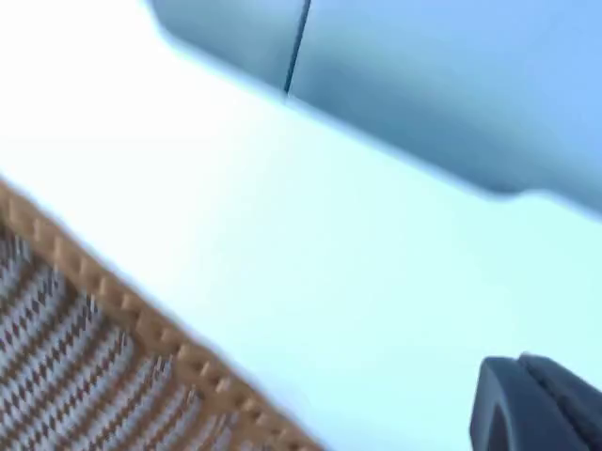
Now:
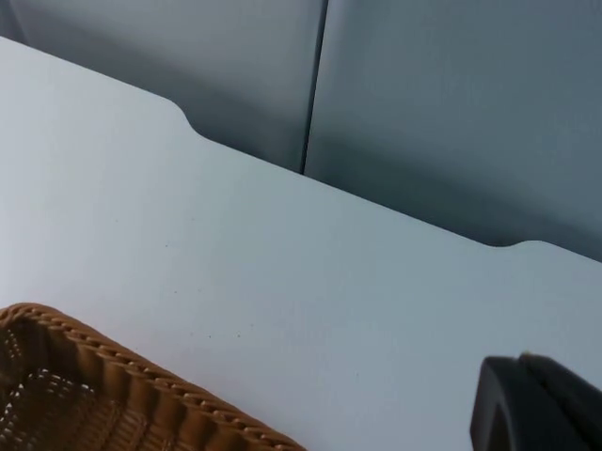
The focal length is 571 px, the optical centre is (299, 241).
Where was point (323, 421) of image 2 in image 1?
[302, 393]
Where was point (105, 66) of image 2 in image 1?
out of view
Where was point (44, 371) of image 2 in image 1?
out of view
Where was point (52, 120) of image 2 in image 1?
out of view
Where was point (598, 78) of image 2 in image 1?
out of view
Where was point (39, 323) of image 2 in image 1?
out of view
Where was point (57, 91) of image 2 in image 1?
out of view
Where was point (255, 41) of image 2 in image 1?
out of view
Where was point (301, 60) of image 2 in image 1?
out of view
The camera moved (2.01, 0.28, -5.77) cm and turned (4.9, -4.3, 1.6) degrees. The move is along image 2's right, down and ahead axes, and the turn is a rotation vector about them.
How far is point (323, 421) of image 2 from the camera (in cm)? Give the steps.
Match in image 1: (302, 393)
Lens distortion: small
With the camera's turn undone = (302, 393) rotated by (-4.9, 4.3, -1.6) degrees = (351, 447)
Parallax in x = 351 - 323 = 28 px
Pixels from centre = 351 - 299 = 52 px
Depth = (focal length * move right - pixels from centre * move ahead) / parallax = (571 * 2.01 - 52 * (-5.77)) / 28 = (1147.71 - (-300.04)) / 28 = 1447.75 / 28 = 51.7 cm
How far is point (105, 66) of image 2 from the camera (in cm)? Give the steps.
Match in image 1: out of view, so can't triangulate
Depth: about 73.4 cm
